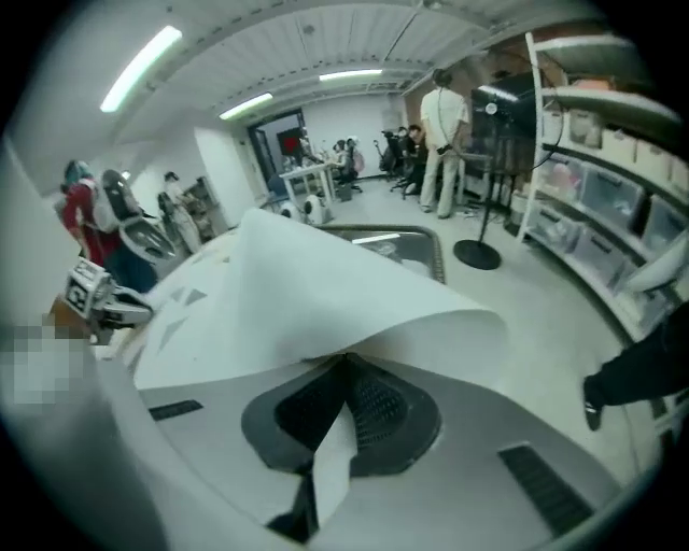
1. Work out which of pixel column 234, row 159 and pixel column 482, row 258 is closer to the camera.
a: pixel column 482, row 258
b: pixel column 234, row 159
a
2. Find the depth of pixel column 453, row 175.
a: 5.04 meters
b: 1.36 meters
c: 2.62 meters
b
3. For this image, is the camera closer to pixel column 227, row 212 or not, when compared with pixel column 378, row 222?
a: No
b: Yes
a
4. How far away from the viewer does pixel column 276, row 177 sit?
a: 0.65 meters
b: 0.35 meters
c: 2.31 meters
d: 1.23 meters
c
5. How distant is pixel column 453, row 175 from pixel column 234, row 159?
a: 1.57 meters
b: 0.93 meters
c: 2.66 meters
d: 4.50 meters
d
